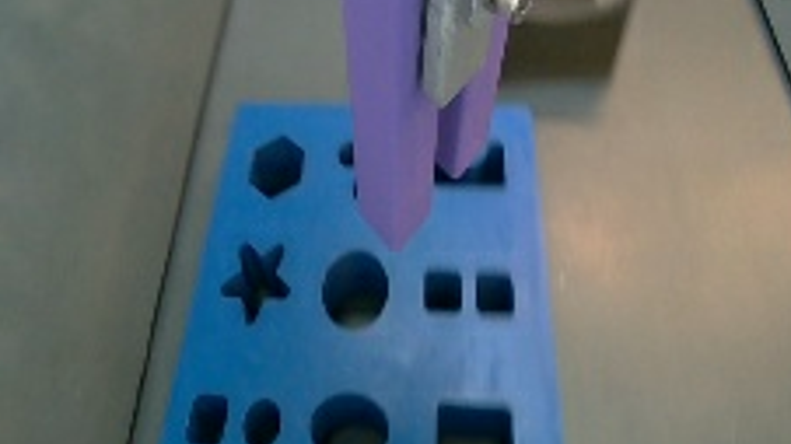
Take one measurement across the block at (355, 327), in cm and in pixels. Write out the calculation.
Actual size: about 22.5 cm
Opposite edges: (193, 313), (552, 344)
Apparent size = sqrt((552 - 193)^2 + (344 - 313)^2) = 360 px
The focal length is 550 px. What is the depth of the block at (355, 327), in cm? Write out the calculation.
Depth = focal length * actual size / apparent size = 550 * 22.5 / 360 = 34.4 cm
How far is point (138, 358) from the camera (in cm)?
38.3
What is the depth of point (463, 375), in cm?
32.2
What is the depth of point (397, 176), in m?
0.17
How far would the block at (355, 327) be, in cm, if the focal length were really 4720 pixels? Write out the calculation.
Depth = focal length * actual size / apparent size = 4720 * 22.5 / 360 = 295.0 cm
